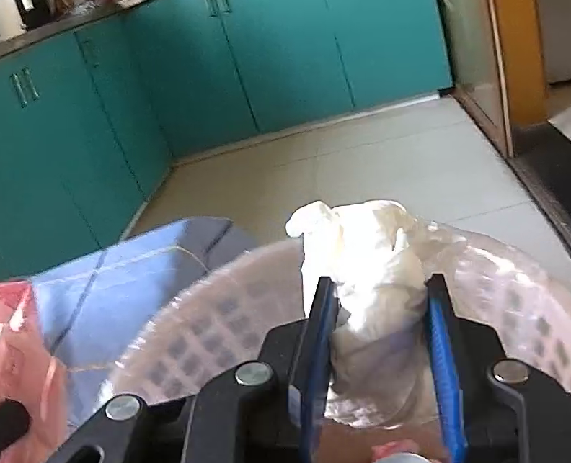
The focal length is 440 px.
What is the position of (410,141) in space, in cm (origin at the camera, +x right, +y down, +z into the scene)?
(42.3, -30.7, 144.6)

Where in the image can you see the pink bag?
(8, 358)

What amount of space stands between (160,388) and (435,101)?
1.677 m

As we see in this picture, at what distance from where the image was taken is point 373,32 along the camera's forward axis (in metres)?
1.546

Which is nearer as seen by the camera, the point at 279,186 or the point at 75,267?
the point at 75,267

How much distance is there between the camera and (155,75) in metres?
1.721

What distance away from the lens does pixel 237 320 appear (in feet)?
0.991

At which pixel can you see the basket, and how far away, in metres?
[556, 315], 0.191 metres

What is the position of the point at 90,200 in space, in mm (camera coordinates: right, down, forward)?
(-628, -80, 1316)

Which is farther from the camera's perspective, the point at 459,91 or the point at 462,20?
the point at 459,91

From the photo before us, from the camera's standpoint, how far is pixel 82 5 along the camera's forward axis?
65.92 inches

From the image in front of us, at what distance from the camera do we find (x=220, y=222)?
0.558 m

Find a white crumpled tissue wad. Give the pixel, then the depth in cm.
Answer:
(368, 279), 11.0 cm

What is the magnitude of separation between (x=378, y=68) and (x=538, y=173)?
2.725ft

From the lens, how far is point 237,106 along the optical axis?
177.0cm

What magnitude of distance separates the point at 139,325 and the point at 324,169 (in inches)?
46.13

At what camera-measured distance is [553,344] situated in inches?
7.68

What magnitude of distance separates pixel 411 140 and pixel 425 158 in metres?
0.148

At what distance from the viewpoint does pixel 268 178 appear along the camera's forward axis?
155.1 centimetres

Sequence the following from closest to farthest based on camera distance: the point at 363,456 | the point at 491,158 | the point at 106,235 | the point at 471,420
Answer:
the point at 471,420, the point at 363,456, the point at 491,158, the point at 106,235
